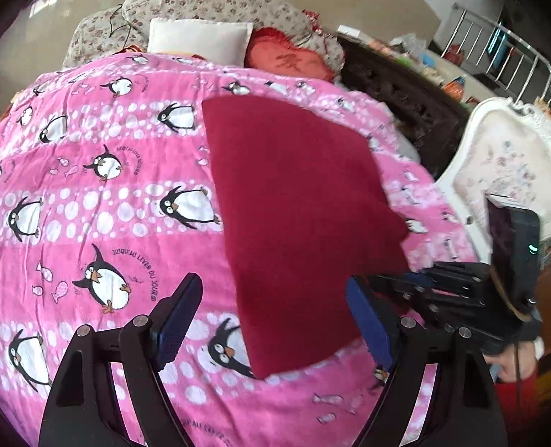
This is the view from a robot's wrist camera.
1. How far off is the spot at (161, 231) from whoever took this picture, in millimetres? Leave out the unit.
170
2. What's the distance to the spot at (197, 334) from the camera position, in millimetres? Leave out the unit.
133
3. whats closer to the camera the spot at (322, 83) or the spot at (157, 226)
spot at (157, 226)
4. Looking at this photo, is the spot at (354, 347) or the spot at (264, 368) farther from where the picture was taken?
spot at (354, 347)
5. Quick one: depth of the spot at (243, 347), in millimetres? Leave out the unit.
138
